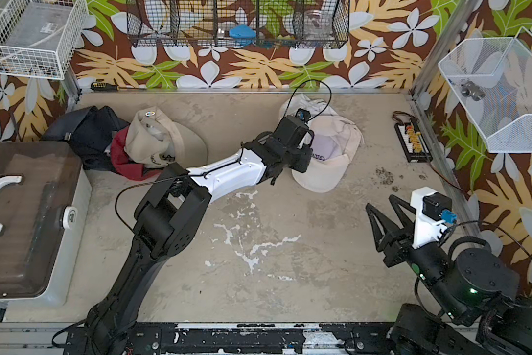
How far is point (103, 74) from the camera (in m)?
1.22
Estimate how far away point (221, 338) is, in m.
0.77
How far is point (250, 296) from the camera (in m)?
0.82
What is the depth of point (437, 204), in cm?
51.1
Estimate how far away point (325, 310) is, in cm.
80.9
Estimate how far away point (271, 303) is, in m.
0.81
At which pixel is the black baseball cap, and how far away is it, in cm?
(91, 129), 102.5 cm
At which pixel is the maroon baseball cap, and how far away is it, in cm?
(129, 169), 90.2 cm
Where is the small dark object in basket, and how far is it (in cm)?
(468, 89), 86.5 cm
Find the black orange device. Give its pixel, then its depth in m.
(414, 142), 1.075 m
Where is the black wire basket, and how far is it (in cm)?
(184, 8), 99.8 cm
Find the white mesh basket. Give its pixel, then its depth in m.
(521, 99), 0.819 m
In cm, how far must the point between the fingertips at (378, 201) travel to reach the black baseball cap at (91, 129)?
77.0
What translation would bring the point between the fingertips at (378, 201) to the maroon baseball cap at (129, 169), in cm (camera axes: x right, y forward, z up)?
-51.9, 25.1, 2.7
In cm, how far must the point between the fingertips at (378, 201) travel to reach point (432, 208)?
13.5
